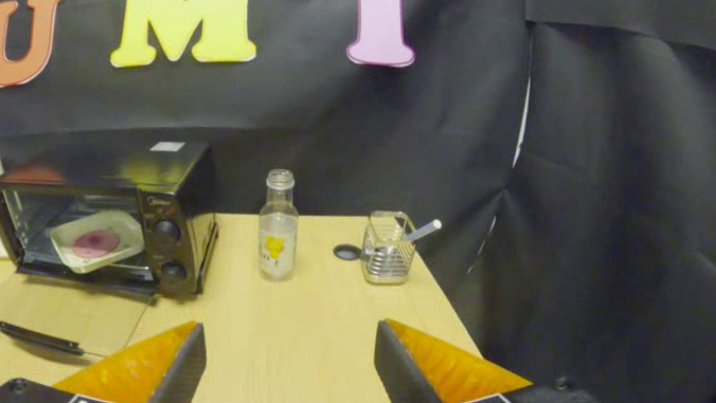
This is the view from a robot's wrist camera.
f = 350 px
Question: How far is the bottle at pixel (x=273, y=239) located from pixel (x=36, y=314) in cm? Leave out the unit.
Answer: 40.2

Question: How far is the bottle at pixel (x=273, y=239) from where the picture was taken in cm? Leave out the unit.
Answer: 48.5

Question: For this image, is pixel (x=217, y=277) less than 30 cm away from the camera? (Y/N)
Answer: N.

Question: Work out how far pixel (x=75, y=382) is from the camera's viewpoint. Use cm. Leave out the unit.
Answer: 6.5

Question: what is distance of pixel (x=135, y=342) to the camera
Use cm. Leave out the unit.
Answer: 32.7

